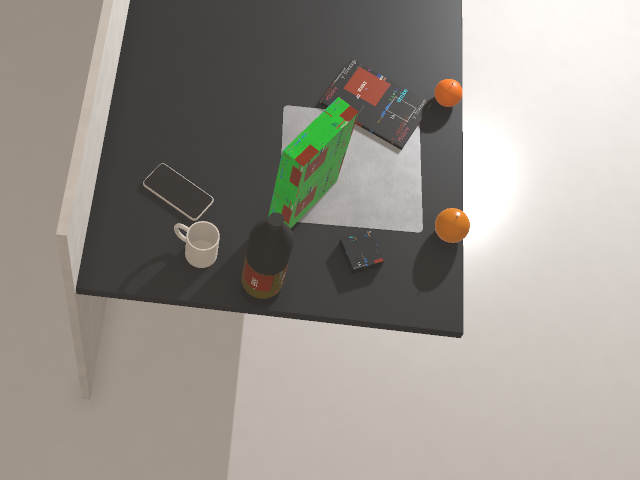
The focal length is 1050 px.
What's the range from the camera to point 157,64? That's 2.48 m.
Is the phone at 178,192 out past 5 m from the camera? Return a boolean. false
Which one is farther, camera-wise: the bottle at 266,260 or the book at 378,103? The book is more distant.
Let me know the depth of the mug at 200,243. It's roughly 2.28 m from the lens.
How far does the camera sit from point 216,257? Point 216,257 sits about 2.27 m away.
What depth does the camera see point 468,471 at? 2.86 m.
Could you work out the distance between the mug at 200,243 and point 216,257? That's roughly 0.05 m.
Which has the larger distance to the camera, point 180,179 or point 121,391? It would be point 121,391.
